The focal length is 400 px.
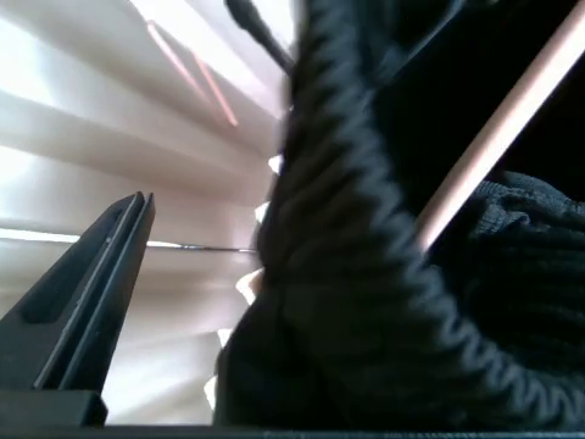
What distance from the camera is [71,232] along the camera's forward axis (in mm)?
718

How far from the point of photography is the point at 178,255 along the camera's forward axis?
1035mm

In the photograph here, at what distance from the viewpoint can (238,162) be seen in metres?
1.176

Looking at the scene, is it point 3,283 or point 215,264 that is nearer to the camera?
point 3,283

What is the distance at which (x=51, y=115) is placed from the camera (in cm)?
63.3

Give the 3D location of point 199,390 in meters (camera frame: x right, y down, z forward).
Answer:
(-0.301, 0.551, 1.265)

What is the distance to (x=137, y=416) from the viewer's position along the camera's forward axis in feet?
3.299

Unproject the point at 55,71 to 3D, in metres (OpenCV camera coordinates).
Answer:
(-0.380, -0.238, 0.616)

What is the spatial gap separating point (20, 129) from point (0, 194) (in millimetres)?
105

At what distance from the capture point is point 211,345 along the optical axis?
1.262m

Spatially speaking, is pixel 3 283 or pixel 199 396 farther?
pixel 199 396

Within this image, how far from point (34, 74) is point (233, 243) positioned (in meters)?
0.760

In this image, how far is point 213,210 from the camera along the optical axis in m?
1.143

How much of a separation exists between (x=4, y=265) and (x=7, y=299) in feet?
0.193

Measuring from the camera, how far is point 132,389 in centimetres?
97.5

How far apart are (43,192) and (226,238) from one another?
0.614 metres

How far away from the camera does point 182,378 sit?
116.7cm

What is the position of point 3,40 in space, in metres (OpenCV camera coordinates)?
(-0.408, -0.252, 0.536)

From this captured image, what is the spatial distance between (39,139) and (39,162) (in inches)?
1.50

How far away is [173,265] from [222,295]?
28.5cm
